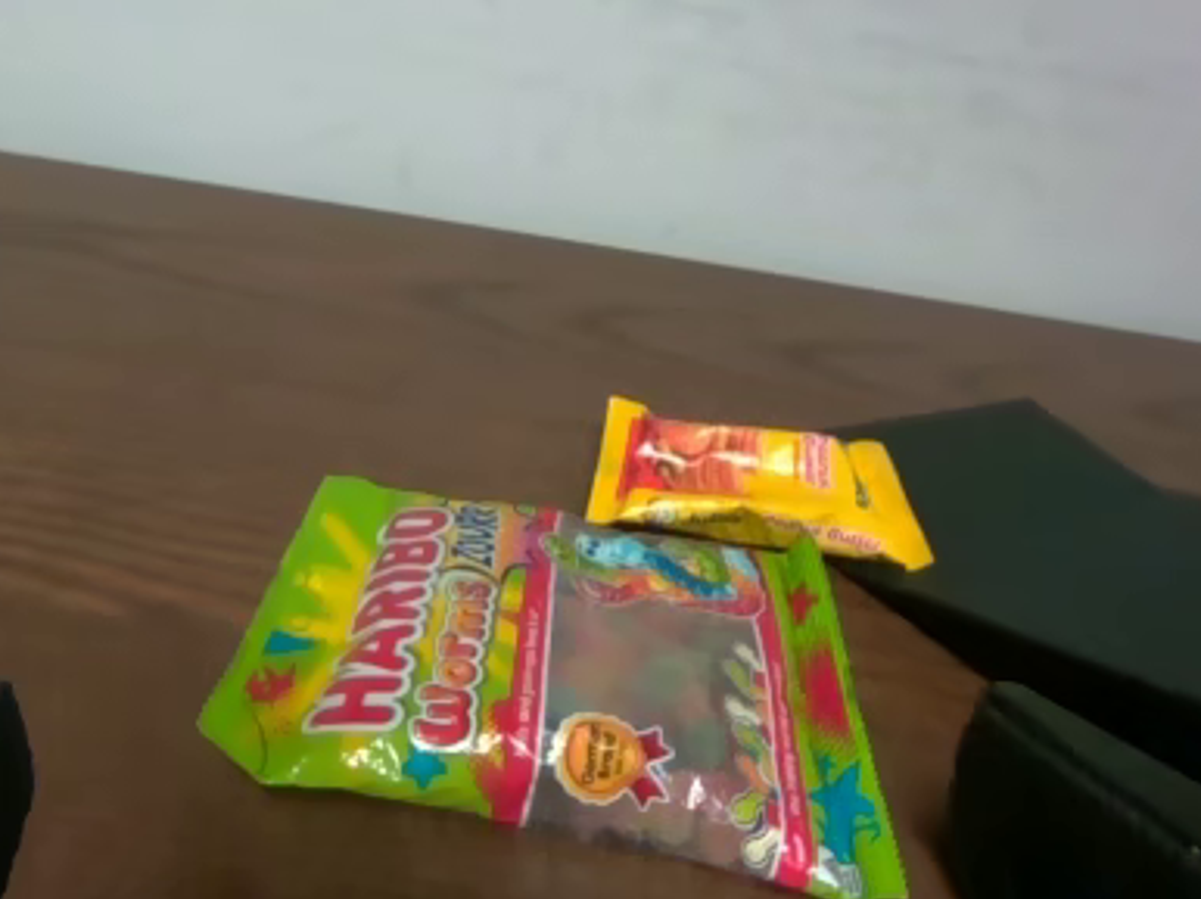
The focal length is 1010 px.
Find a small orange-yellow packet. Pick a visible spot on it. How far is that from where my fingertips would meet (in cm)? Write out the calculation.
Where the fingertips would meet: at (473, 735), depth ≈ 9.5 cm
Small orange-yellow packet: at (757, 486), depth ≈ 37.7 cm
Forward = object depth − fingertip depth = 37.7 − 9.5 = 28.2 cm
Right of the fingertips ≈ 10.3 cm
Down from the fingertips ≈ 0.7 cm
Straight-line distance = √(forward² + right² + down²) = √(28.2² + 10.3² + 0.7²) = 30.0 cm
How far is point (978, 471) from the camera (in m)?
0.445
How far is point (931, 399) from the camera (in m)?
0.509
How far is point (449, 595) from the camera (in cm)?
31.9
